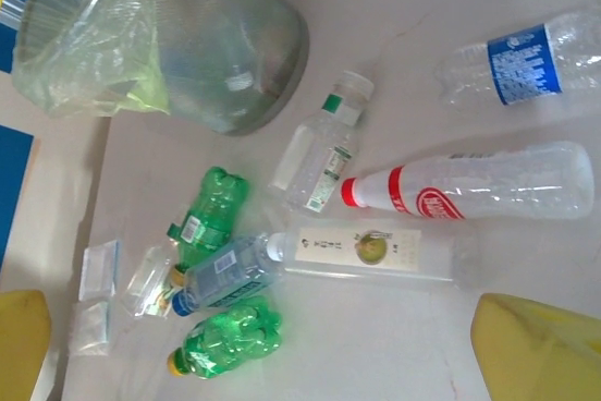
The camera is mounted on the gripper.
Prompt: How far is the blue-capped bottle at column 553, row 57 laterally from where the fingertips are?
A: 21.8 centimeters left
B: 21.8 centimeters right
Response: B

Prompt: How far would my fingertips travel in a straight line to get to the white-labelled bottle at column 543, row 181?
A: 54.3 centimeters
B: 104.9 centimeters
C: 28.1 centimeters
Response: C

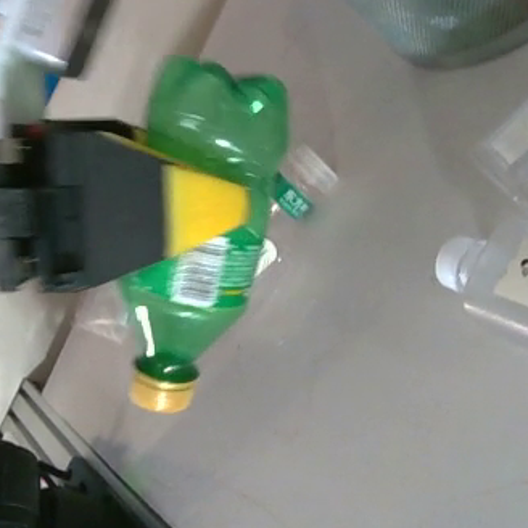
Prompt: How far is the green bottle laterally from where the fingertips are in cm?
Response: 1.6 centimeters left.

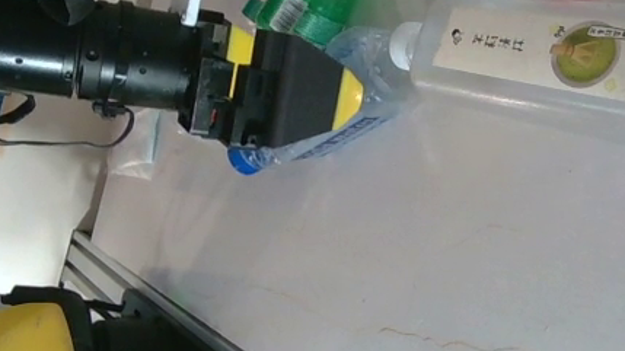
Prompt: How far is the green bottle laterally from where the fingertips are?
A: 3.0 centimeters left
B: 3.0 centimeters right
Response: A

